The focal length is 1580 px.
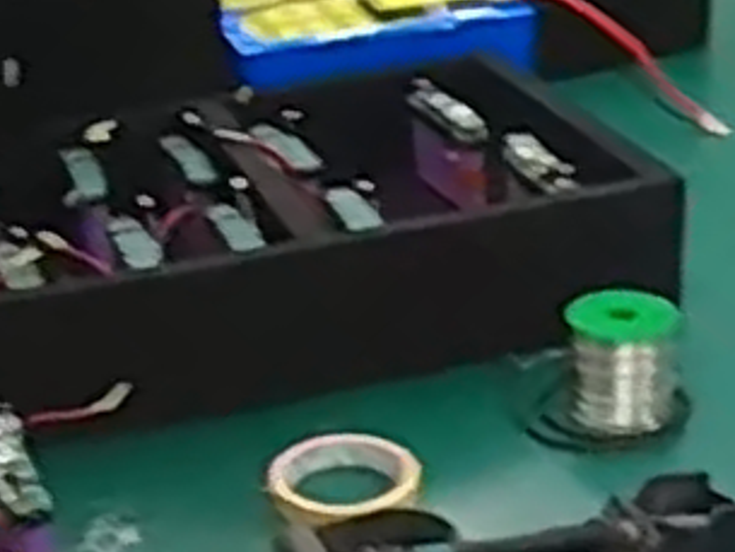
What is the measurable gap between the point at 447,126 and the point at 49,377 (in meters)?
0.42

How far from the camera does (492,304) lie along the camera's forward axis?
116.7 cm

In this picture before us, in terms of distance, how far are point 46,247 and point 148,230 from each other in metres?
0.13

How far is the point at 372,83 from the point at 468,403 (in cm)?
42.0

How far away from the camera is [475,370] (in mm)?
1142

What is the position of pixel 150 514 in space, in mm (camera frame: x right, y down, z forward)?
(-136, 150, 983)

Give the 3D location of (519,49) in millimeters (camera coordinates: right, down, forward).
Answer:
(138, -207, 1462)

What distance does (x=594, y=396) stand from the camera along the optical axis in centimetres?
105.0

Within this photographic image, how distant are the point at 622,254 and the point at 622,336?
141mm

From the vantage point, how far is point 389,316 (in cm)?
114.7

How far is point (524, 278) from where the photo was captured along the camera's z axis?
1.16 meters

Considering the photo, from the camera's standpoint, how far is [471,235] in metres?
1.12

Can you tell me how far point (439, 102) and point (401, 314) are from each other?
0.793ft

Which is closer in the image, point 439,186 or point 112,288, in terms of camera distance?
point 112,288

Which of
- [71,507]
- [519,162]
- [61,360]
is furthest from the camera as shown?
[519,162]

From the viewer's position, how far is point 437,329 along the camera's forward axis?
1.17m

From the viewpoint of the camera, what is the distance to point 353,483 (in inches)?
39.38

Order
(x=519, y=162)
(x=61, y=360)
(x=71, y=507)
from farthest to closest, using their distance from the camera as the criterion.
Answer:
(x=519, y=162) → (x=61, y=360) → (x=71, y=507)

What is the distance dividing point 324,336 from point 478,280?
0.389ft

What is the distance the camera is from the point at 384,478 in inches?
39.47

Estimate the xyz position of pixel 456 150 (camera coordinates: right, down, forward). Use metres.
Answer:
(0.072, -0.102, 1.301)

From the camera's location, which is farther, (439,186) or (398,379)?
(439,186)

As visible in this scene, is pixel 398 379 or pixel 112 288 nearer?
pixel 112 288
